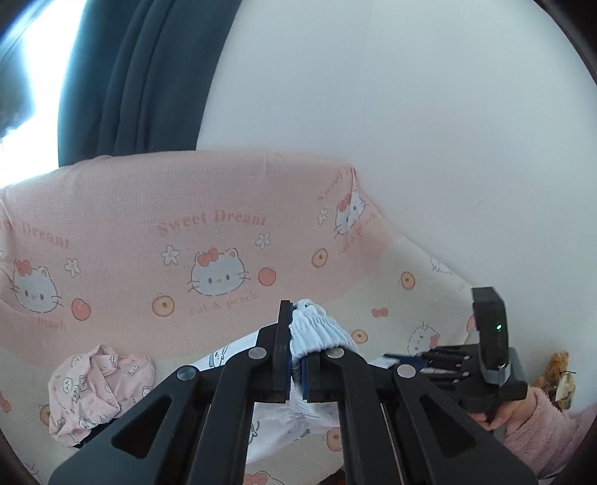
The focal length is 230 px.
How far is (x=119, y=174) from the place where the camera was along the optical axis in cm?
41.9

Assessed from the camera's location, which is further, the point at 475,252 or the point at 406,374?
the point at 475,252

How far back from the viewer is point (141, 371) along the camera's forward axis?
0.388 metres

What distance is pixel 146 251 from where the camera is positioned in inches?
20.32

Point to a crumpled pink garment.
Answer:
(100,388)

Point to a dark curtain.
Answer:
(141, 75)

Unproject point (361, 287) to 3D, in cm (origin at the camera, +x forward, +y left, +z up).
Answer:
(84.9, -25.4, -15.3)

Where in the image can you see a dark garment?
(93, 432)

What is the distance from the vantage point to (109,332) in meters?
0.437

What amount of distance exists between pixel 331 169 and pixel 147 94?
2.166 feet

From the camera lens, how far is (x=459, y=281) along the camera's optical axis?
59.3cm

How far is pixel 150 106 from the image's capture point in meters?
0.426

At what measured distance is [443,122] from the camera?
555 millimetres

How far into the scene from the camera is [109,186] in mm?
410

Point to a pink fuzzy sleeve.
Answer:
(552, 425)

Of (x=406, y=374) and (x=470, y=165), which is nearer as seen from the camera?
(x=406, y=374)

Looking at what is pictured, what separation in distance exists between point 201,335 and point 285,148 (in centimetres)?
64.1

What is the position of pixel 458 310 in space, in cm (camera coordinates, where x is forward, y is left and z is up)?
(56.9, -51.3, -19.7)

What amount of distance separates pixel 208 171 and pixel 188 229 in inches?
6.47

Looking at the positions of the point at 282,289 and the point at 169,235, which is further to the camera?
the point at 282,289

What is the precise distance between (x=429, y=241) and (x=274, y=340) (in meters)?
0.777
